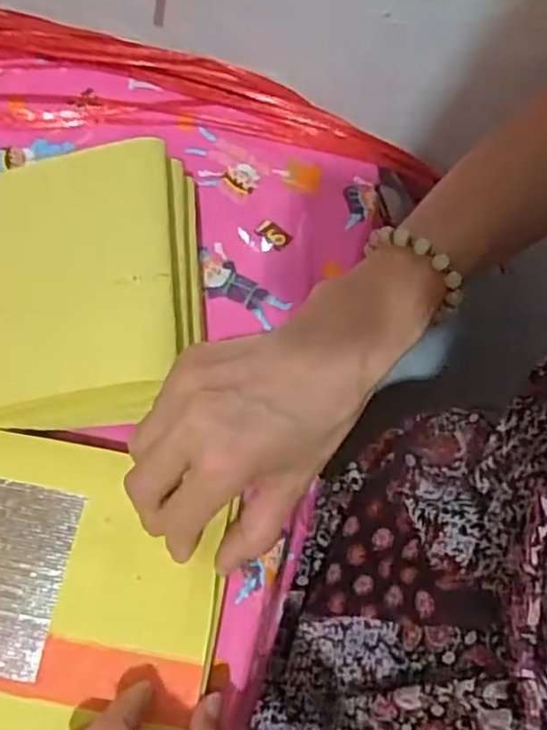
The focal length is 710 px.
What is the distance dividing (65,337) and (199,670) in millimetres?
179

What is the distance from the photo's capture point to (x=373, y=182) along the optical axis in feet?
1.63

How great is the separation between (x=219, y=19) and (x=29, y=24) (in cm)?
15.1

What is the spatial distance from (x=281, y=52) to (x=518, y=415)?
294 millimetres

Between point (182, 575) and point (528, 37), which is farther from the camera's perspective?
point (528, 37)

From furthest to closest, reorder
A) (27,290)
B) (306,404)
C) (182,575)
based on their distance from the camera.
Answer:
(27,290) → (182,575) → (306,404)

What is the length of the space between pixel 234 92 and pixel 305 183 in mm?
89

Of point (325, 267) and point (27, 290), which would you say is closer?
point (27, 290)

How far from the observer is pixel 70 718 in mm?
322

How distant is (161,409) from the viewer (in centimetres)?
31.9

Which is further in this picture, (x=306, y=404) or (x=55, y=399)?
(x=55, y=399)

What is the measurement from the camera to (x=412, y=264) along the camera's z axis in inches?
13.08

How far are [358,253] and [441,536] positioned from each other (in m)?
0.19

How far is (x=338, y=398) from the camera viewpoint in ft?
1.02

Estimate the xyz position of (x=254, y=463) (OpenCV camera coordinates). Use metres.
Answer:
(-0.008, 0.041, 0.296)

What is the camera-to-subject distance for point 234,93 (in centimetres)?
50.9

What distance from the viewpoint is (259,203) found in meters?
0.48

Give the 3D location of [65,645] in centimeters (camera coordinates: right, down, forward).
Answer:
(-9.9, 13.3, 33.7)

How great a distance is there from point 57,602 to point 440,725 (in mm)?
222

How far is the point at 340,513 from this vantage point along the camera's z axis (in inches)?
20.32

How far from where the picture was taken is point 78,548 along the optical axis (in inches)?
13.99

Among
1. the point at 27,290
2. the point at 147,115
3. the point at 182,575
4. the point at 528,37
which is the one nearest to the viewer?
the point at 182,575

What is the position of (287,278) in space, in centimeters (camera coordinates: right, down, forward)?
(0.8, -5.7, 46.0)
